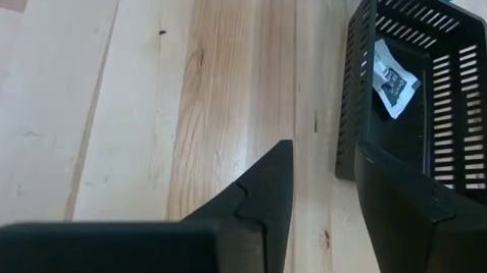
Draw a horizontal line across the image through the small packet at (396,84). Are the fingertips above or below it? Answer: In the image, the fingertips are below the small packet at (396,84).
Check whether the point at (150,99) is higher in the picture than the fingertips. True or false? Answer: True.
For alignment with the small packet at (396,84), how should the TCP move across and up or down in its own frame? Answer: Move 7.2 cm right and 2.8 cm down.
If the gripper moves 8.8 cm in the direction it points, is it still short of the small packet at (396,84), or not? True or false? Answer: True
